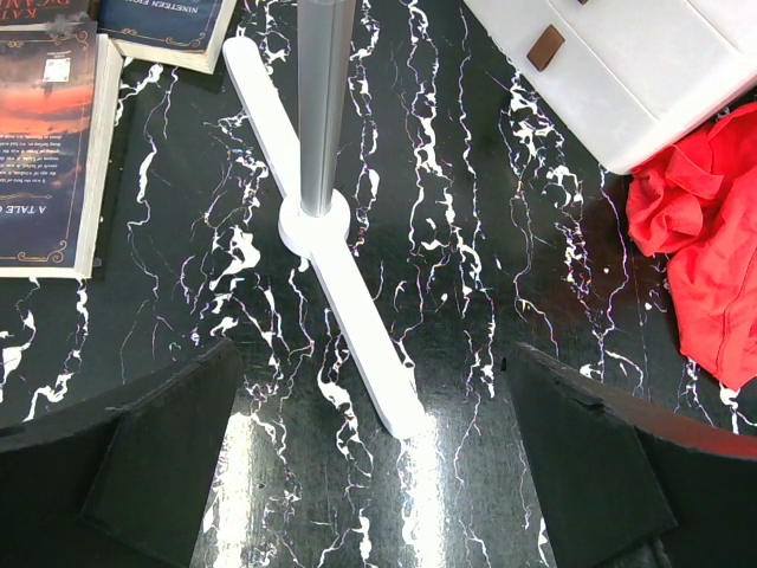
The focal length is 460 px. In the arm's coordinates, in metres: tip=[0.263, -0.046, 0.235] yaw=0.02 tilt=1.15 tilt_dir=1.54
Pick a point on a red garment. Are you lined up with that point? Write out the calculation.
Red garment: at (692, 198)
Going straight down, the gripper lands at: (345, 390)
Offset right in the picture: about 0.291 m
Offset up in the picture: about 0.163 m
Picture right, in the arm's axes = (cos(yaw), sin(yaw)) = (cos(0.02), sin(0.02)) = (1.000, 0.020)
Picture up, in the arm's axes = (-sin(yaw), cos(yaw)) = (-0.020, 1.000)
Move = offset right * picture right + offset up * picture up = 0.291 * (1.000, 0.020) + 0.163 * (-0.020, 1.000) = (0.288, 0.169) m
New position = tip + move = (0.263, -0.046) + (0.288, 0.169) = (0.551, 0.123) m
Length of the move = sqrt(0.288^2 + 0.169^2) = 0.334 m
Lined up (within 0.02 m)? 0.334 >= 0.02, so no
